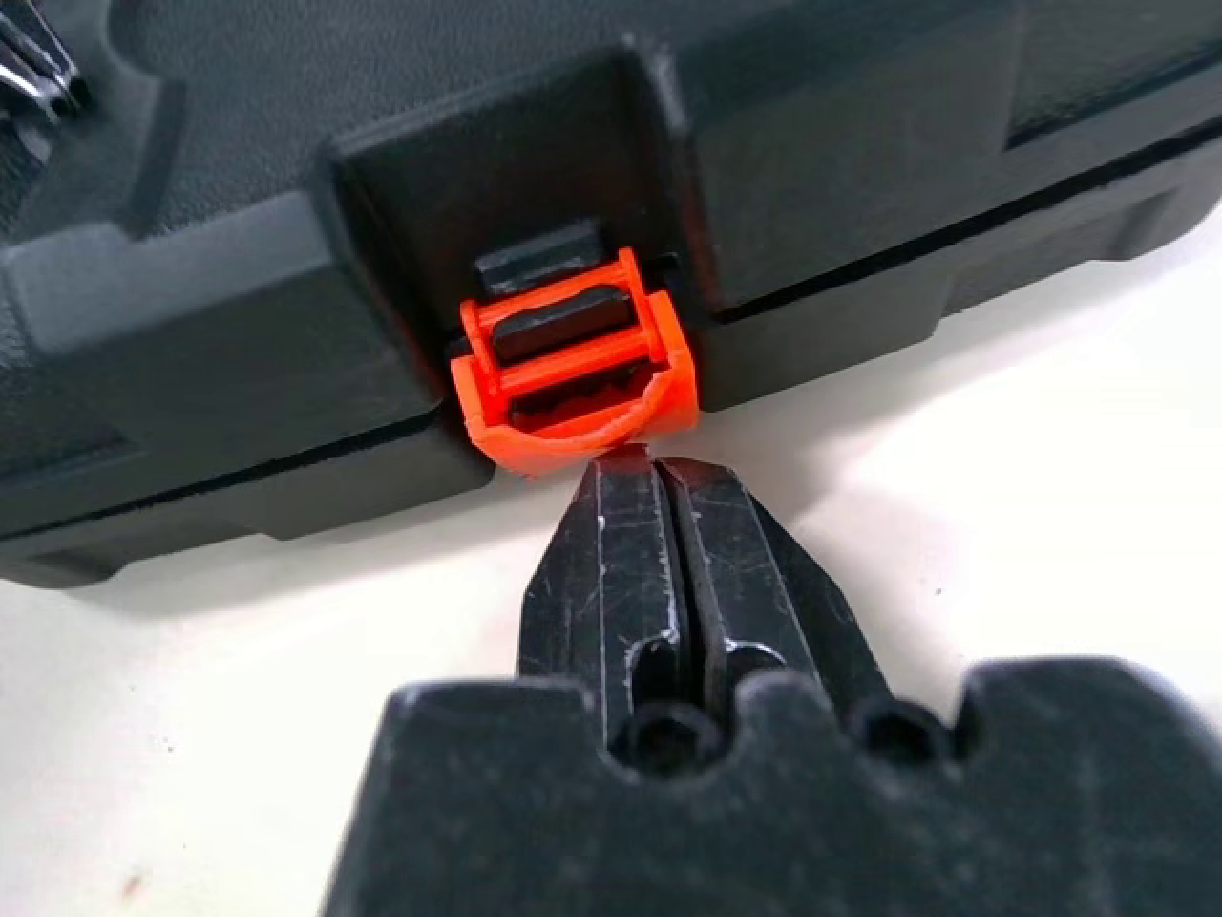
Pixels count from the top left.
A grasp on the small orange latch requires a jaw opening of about 0.03 m.
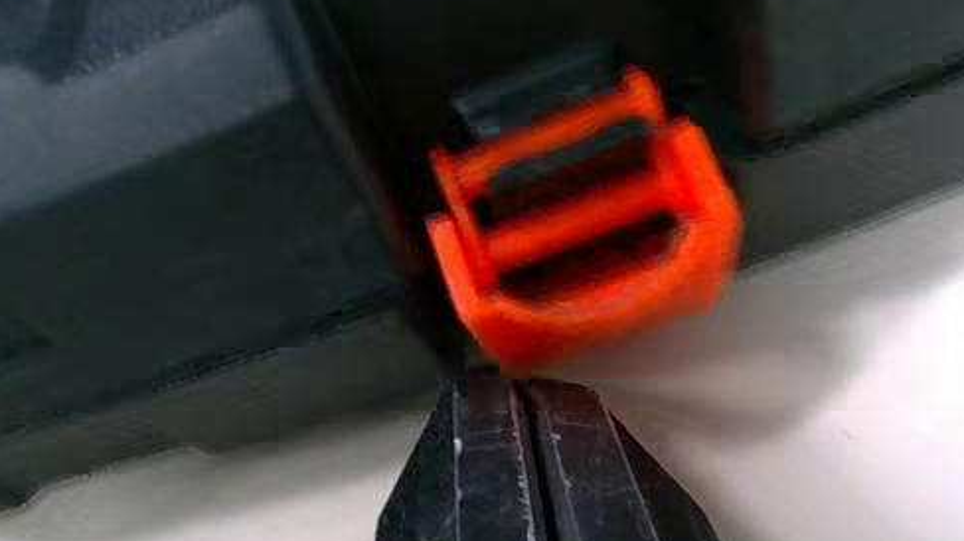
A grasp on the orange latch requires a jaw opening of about 0.03 m.
